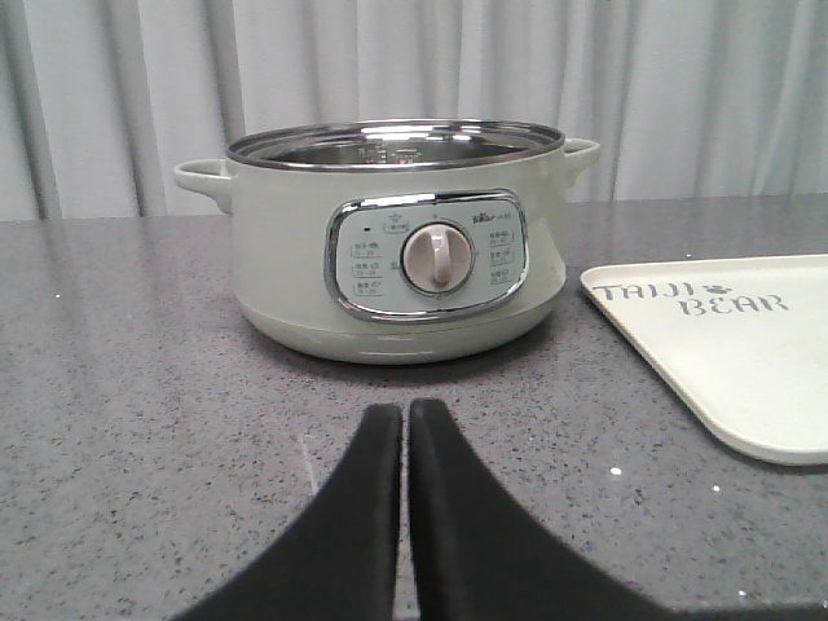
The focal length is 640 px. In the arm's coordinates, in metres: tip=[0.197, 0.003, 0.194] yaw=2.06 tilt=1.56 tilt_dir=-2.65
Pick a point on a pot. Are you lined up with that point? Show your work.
Pot: at (403, 245)
Going straight down, the gripper lands: below the image
Offset right in the image ~ 0.004 m
Offset up in the image ~ 0.237 m
Image right, in the arm's axes = (cos(yaw), sin(yaw)) = (cos(2.06), sin(2.06)) = (-0.470, 0.883)
Image up, in the arm's axes = (-sin(yaw), cos(yaw)) = (-0.883, -0.470)
Move = offset right * image right + offset up * image up = 0.004 * (-0.470, 0.883) + 0.237 * (-0.883, -0.470) = (-0.211, -0.108) m
New position = tip + move = (0.197, 0.003) + (-0.211, -0.108) = (-0.014, -0.105) m
Length of the move = sqrt((-0.211)**2 + (-0.108)**2) = 0.237 m
Lined up (within 0.02 m)? 0.237 >= 0.02, so no
